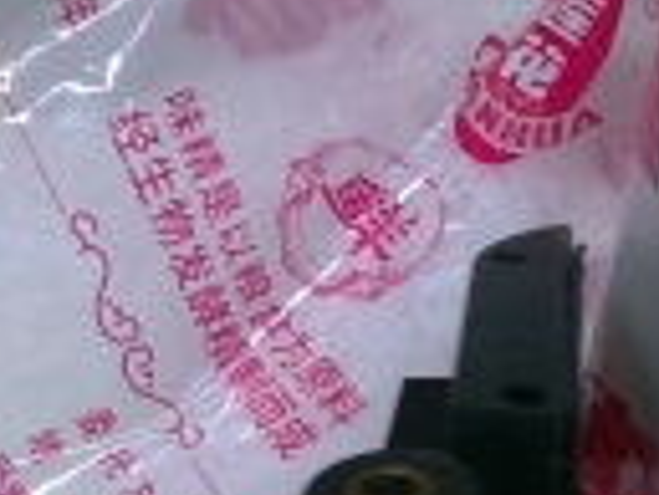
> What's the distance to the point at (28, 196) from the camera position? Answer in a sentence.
The point at (28, 196) lies at roughly 14.0 centimetres from the camera.
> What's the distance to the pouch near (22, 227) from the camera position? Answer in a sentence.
The pouch near (22, 227) lies at roughly 13.8 centimetres from the camera.
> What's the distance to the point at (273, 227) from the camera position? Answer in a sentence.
The point at (273, 227) lies at roughly 12.8 centimetres from the camera.
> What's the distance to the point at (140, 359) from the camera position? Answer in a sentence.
The point at (140, 359) lies at roughly 12.4 centimetres from the camera.
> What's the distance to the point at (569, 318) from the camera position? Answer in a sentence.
The point at (569, 318) lies at roughly 8.7 centimetres from the camera.
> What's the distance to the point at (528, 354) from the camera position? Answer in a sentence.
The point at (528, 354) lies at roughly 8.2 centimetres from the camera.
